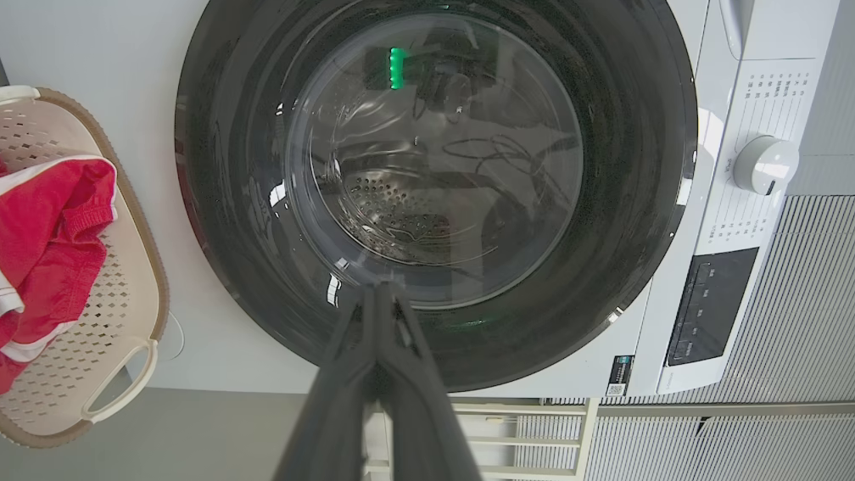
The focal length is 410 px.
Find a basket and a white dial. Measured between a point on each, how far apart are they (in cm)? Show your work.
Basket: at (25, 122), depth ≈ 36.8 cm
White dial: at (768, 160), depth ≈ 41.0 cm
Gap across the image ≈ 72.8 cm
Depth gap = 41.0 − 36.8 = 4.2 cm
Distance = √(gap across the image² + depth gap²) = √(72.8² + 4.2²) = 72.9 cm
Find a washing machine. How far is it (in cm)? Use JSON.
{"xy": [474, 114], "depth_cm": 43.2}
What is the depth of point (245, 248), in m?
0.445
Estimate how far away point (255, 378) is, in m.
0.576
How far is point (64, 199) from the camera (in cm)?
39.1
